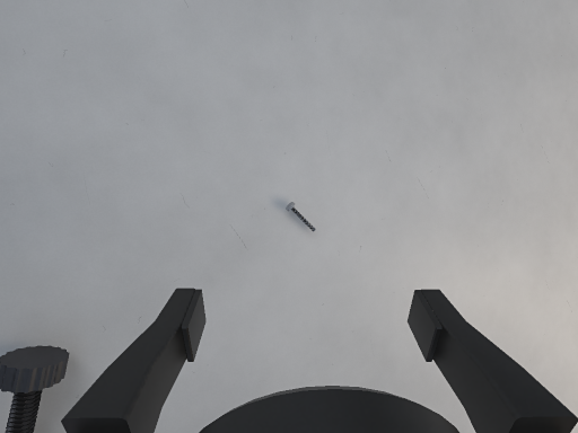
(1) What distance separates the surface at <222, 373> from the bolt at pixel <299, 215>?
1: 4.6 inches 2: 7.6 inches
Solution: 1: 4.6 inches
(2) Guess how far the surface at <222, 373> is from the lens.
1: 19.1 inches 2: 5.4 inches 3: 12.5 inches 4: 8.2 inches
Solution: 4: 8.2 inches
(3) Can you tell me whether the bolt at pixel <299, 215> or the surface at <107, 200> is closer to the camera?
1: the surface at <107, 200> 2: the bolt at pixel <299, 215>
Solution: 1: the surface at <107, 200>
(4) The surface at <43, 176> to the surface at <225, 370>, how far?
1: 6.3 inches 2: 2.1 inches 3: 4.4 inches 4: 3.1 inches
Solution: 1: 6.3 inches
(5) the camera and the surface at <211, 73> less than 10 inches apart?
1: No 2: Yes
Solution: 2: Yes
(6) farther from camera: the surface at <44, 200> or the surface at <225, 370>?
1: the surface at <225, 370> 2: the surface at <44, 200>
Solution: 1: the surface at <225, 370>
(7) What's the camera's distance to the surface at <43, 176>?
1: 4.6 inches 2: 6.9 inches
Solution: 2: 6.9 inches
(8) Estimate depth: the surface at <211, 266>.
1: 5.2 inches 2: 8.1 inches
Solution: 2: 8.1 inches
